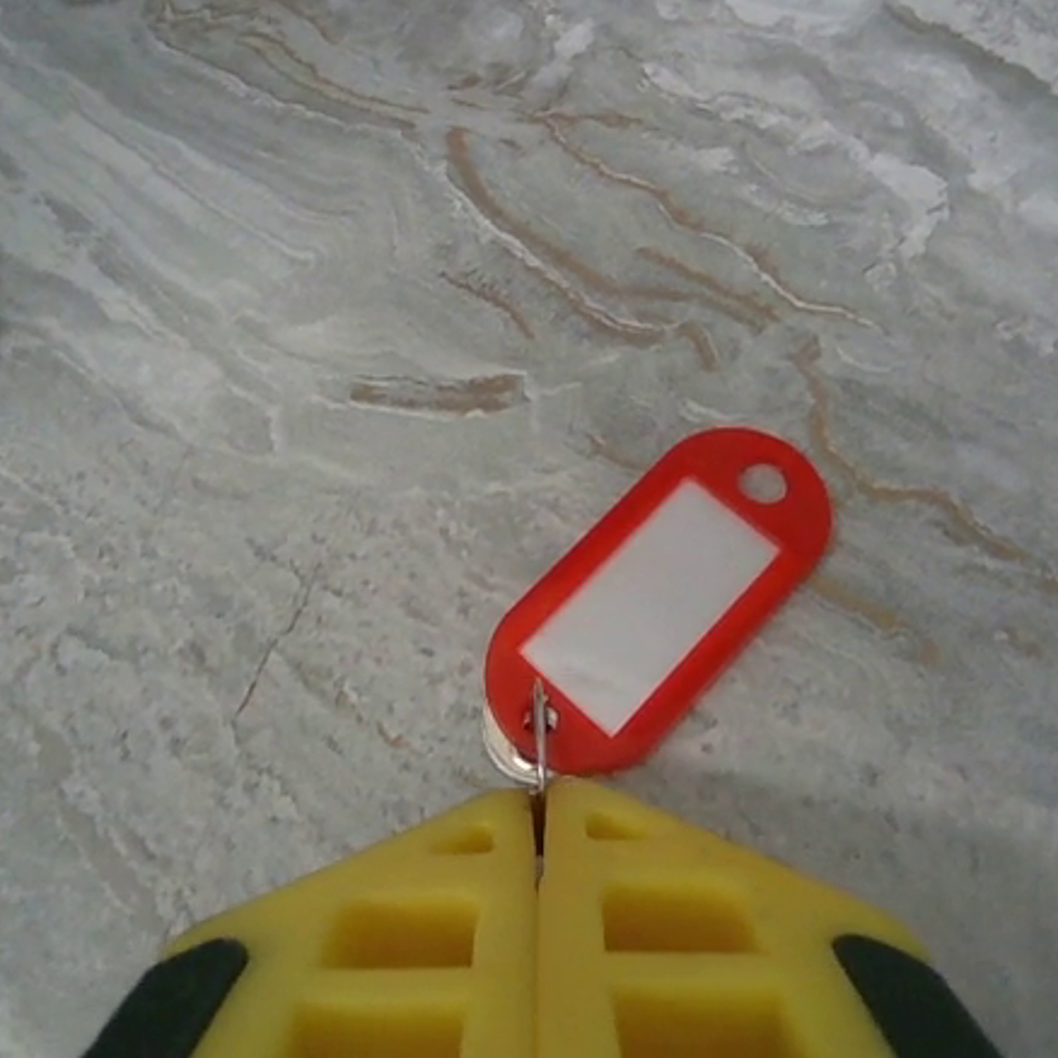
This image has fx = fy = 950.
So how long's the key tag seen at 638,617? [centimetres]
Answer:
5.1 centimetres
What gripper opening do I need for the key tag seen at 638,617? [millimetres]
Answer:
22 millimetres
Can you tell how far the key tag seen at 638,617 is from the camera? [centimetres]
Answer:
10.8 centimetres
